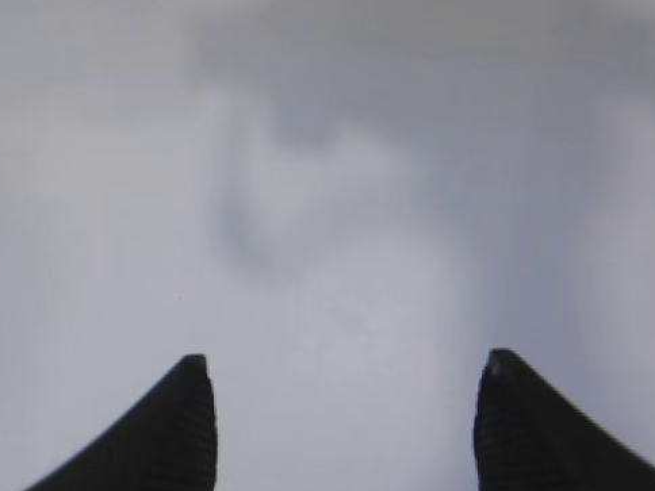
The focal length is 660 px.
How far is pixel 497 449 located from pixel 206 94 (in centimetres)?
18.5

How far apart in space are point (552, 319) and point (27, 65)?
0.728ft

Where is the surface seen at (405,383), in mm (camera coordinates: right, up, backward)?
(31, -55, -264)

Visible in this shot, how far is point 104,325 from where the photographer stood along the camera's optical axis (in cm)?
27.2

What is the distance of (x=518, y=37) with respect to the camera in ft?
0.774

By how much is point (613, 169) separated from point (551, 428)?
0.583 ft

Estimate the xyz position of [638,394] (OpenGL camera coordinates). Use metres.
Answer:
(0.120, -0.058, -0.257)

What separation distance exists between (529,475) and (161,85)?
205mm

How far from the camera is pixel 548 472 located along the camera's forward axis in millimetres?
85

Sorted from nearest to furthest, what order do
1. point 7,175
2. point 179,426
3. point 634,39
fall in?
1. point 179,426
2. point 634,39
3. point 7,175

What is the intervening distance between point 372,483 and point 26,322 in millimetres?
155

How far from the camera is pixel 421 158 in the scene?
24.7 centimetres

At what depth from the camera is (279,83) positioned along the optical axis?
247 mm

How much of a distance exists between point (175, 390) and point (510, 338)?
0.182 metres

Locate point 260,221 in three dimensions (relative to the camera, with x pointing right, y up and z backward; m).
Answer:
(-0.026, 0.009, -0.258)

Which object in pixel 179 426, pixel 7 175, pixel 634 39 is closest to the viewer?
pixel 179 426

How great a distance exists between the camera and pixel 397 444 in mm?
270

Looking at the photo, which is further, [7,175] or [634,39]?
[7,175]

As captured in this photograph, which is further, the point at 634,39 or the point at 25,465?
the point at 25,465

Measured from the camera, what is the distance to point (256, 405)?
0.893 feet

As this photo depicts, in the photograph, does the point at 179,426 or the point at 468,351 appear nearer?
the point at 179,426

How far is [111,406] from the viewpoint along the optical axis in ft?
0.913

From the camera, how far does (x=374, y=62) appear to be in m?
0.242
